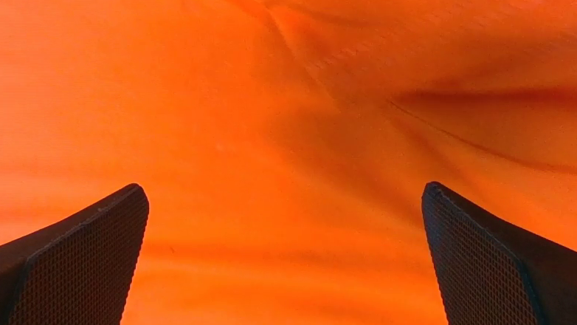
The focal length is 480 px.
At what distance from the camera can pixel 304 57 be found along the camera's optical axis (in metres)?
0.184

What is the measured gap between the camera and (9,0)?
0.733ft

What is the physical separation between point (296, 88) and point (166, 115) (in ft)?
0.218

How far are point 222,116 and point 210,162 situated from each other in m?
0.025

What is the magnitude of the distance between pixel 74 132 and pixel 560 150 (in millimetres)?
220

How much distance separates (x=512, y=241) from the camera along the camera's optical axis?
94 mm

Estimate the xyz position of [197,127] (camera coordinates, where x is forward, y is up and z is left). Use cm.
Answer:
(21.7, 1.6, 4.1)

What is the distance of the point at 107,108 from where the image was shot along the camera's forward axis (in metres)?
0.231

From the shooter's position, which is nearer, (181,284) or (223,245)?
(223,245)

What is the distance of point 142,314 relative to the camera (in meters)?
0.290

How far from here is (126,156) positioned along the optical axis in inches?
9.46

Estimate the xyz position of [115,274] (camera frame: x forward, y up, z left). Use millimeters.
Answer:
(127, -29, 45)

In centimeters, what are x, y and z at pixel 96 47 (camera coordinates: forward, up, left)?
(21.8, 5.3, 8.8)

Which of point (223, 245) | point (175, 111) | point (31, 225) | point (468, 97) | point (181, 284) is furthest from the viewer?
point (31, 225)

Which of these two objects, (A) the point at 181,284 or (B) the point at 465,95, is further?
(A) the point at 181,284

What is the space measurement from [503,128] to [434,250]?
0.191ft

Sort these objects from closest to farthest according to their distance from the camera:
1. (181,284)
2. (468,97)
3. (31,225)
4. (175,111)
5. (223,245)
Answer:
(468,97) → (175,111) → (223,245) → (181,284) → (31,225)

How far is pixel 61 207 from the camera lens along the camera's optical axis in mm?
275

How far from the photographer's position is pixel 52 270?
0.315 ft

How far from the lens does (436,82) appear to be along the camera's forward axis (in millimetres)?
170

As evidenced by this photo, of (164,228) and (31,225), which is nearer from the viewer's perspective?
(164,228)

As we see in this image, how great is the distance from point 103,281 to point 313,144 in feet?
0.342

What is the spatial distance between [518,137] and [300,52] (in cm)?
8.5
